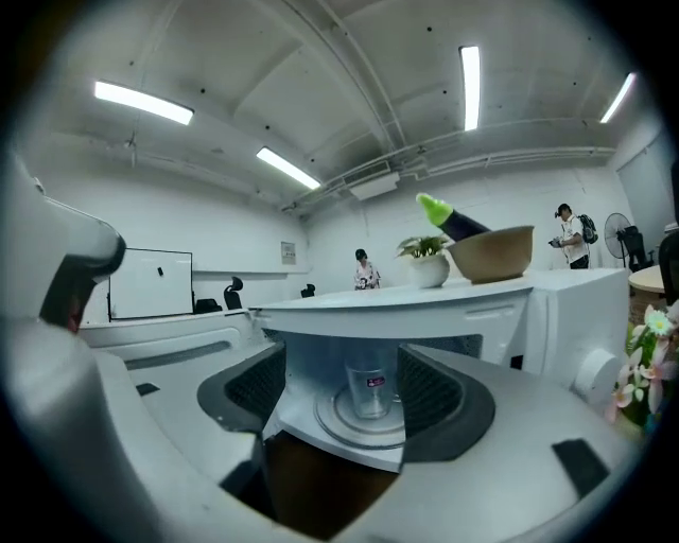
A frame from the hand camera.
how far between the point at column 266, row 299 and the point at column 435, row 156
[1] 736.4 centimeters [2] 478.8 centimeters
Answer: [2]
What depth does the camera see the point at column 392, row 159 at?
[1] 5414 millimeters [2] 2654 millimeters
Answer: [2]
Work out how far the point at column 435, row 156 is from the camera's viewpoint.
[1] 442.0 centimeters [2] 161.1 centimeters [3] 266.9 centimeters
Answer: [3]
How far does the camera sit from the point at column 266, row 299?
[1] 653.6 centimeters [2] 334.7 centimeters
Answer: [2]
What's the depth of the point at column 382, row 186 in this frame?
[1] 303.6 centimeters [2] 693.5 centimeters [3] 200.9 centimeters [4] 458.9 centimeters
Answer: [1]
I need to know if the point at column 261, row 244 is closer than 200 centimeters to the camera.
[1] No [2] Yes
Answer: [1]
